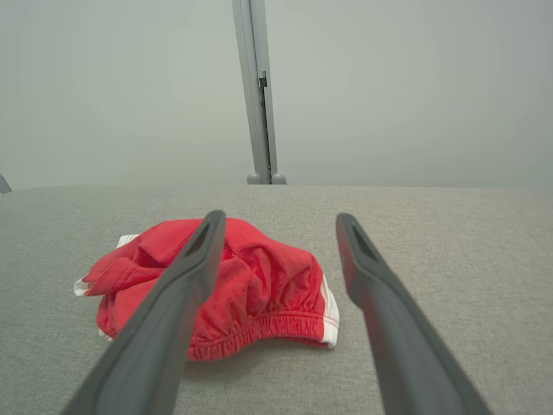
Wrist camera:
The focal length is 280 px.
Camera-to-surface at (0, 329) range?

25.5 centimeters

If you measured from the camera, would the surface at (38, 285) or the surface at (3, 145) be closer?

The surface at (38, 285)

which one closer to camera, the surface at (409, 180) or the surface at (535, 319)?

The surface at (535, 319)

